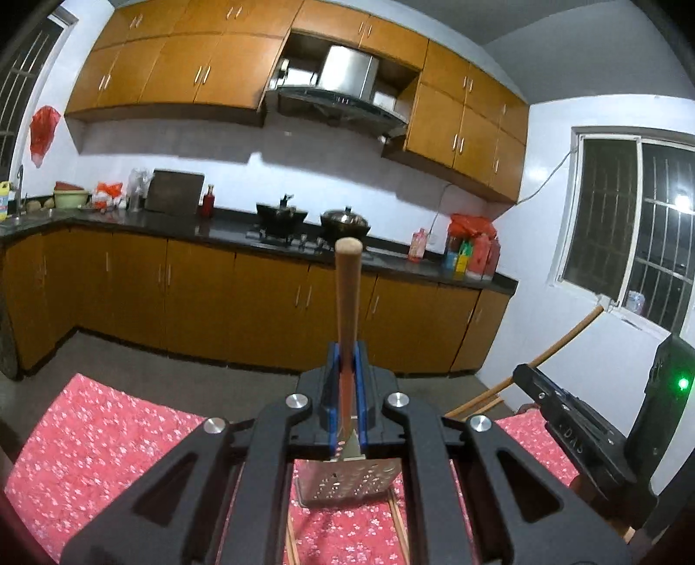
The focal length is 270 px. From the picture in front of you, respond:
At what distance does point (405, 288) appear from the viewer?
5.052ft

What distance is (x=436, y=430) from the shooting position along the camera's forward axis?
0.064m

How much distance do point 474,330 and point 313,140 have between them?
1.791m

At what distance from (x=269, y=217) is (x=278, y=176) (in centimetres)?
43.9

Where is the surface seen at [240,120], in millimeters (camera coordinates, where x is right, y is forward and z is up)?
(-689, 1402, 1063)

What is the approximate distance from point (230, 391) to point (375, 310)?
36.88 inches

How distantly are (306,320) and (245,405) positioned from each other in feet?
1.891

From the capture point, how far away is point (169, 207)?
4.852ft

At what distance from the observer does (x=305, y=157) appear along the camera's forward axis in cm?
169.6

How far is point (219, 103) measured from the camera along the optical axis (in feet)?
3.702

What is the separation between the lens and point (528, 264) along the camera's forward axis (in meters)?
1.694

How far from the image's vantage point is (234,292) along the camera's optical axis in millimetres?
1294

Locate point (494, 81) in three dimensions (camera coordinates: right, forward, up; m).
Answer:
(1.190, 1.435, 1.623)

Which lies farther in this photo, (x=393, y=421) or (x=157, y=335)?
(x=157, y=335)

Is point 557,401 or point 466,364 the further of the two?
point 466,364

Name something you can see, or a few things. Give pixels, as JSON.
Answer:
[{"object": "wooden chopstick", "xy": [348, 296]}]

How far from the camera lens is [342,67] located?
1.272 metres

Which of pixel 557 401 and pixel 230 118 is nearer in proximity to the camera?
pixel 557 401
